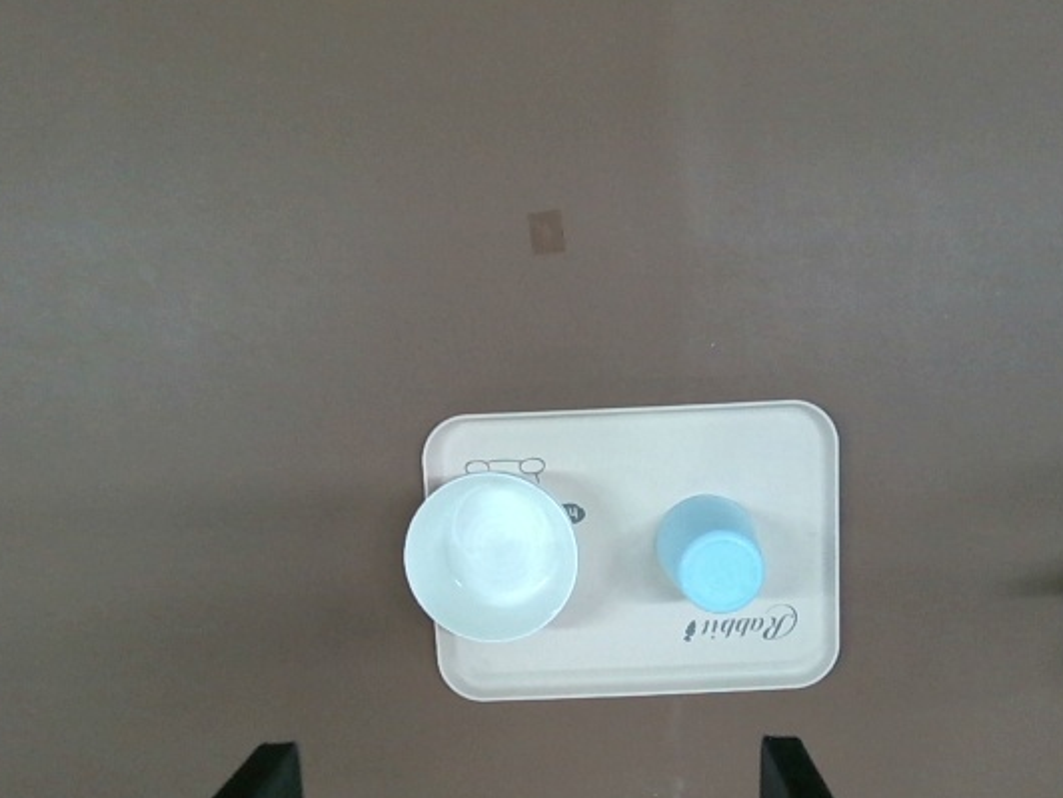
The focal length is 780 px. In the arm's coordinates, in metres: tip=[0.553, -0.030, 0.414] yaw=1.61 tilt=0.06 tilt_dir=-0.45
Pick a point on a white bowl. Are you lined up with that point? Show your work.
White bowl: pixel (490, 543)
Where the gripper would land: (586, 465)
Gap right in the image: about -0.070 m
Gap up in the image: about -0.054 m
Image right, in the arm's axes = (cos(yaw), sin(yaw)) = (cos(1.61), sin(1.61)) = (-0.039, 0.999)
Image up, in the arm's axes = (-sin(yaw), cos(yaw)) = (-0.999, -0.039)
Move = gap right * image right + gap up * image up = -0.070 * (-0.039, 0.999) + (-0.054) * (-0.999, -0.039) = (0.057, -0.068) m
Goal = tip + move = (0.553, -0.030) + (0.057, -0.068) = (0.610, -0.098) m
Distance to move = sqrt(0.057^2 + (-0.068)^2) = 0.089 m
Lined up (within 0.02 m)? 0.089 >= 0.02, so no
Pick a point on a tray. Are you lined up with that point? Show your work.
Tray: pixel (628, 637)
Where the gripper would land: (586, 465)
Gap right in the image: about 0.031 m
Gap up in the image: about -0.133 m
Image right, in the arm's axes = (cos(yaw), sin(yaw)) = (cos(1.61), sin(1.61)) = (-0.039, 0.999)
Image up, in the arm's axes = (-sin(yaw), cos(yaw)) = (-0.999, -0.039)
Move = gap right * image right + gap up * image up = 0.031 * (-0.039, 0.999) + (-0.133) * (-0.999, -0.039) = (0.132, 0.036) m
Goal = tip + move = (0.553, -0.030) + (0.132, 0.036) = (0.685, 0.006) m
Distance to move = sqrt(0.132^2 + 0.036^2) = 0.137 m
Lined up (within 0.02 m)? 0.137 >= 0.02, so no
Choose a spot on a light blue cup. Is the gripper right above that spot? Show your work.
Light blue cup: pixel (708, 547)
Where the gripper would land: (586, 465)
Gap right in the image: about 0.080 m
Gap up in the image: about -0.039 m
Image right, in the arm's axes = (cos(yaw), sin(yaw)) = (cos(1.61), sin(1.61)) = (-0.039, 0.999)
Image up, in the arm's axes = (-sin(yaw), cos(yaw)) = (-0.999, -0.039)
Move = gap right * image right + gap up * image up = 0.080 * (-0.039, 0.999) + (-0.039) * (-0.999, -0.039) = (0.036, 0.081) m
Goal = tip + move = (0.553, -0.030) + (0.036, 0.081) = (0.589, 0.051) m
Distance to move = sqrt(0.036^2 + 0.081^2) = 0.089 m
Lined up (within 0.02 m)? 0.089 >= 0.02, so no
